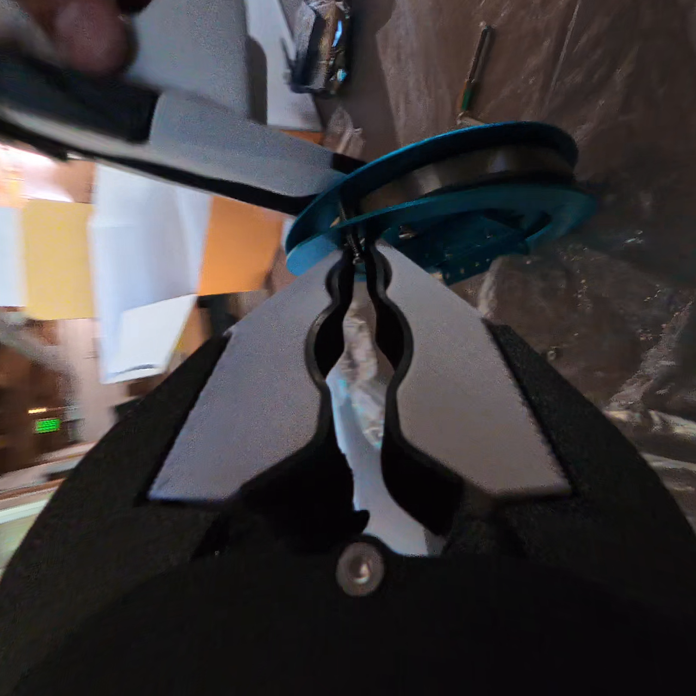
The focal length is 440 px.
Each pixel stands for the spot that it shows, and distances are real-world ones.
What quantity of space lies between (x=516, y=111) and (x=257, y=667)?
224 millimetres

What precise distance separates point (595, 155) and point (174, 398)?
178 mm

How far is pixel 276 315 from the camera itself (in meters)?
0.100

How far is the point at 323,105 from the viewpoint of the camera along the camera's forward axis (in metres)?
0.363

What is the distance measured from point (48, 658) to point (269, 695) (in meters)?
0.023

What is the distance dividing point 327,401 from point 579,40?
18.6cm

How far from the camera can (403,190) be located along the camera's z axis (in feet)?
0.403

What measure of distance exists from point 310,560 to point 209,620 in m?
0.012

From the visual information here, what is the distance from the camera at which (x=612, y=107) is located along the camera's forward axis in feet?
0.509

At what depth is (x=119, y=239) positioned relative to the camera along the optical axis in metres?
0.867

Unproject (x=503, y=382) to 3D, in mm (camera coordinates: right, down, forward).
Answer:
(29, 6, 83)

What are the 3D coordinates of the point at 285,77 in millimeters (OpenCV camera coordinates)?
(-53, -230, 345)

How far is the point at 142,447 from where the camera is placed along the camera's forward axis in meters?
0.074

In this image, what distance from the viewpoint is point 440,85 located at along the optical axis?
0.771ft

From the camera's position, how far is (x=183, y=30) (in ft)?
0.380

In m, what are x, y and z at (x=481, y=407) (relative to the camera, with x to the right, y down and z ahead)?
(0.024, 0.010, 0.079)

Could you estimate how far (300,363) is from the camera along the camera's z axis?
0.288 ft
